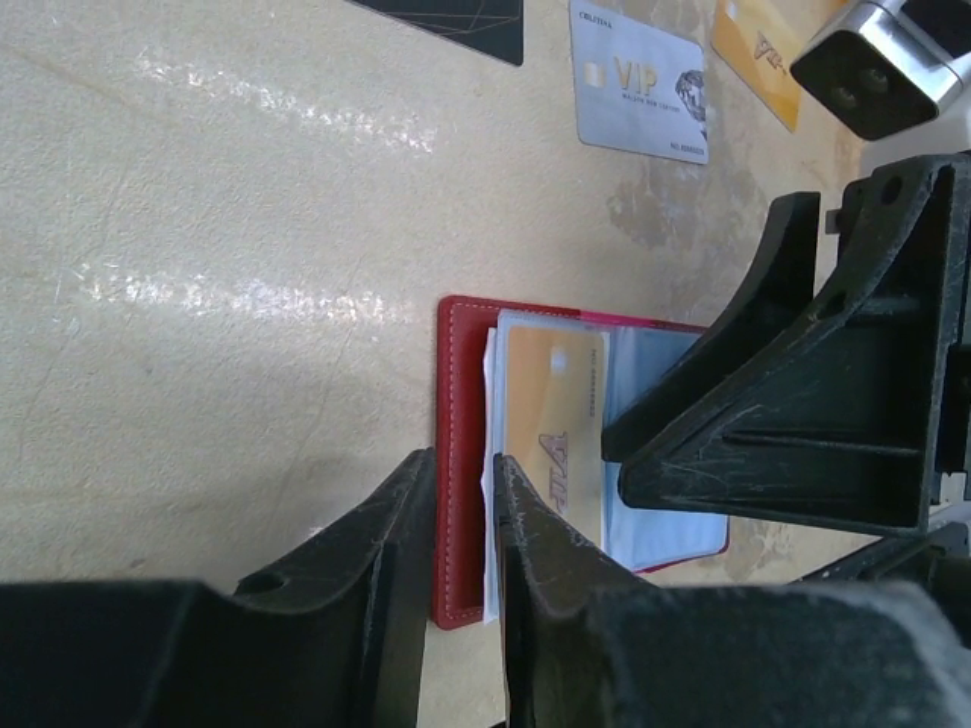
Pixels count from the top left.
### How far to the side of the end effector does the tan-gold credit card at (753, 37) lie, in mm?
141 mm right, approximately.

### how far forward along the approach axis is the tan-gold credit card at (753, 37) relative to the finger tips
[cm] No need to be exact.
Approximately 24 cm.

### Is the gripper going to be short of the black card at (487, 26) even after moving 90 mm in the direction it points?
yes

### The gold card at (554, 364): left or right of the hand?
That's right.

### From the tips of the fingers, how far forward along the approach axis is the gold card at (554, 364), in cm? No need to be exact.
About 6 cm, forward only.

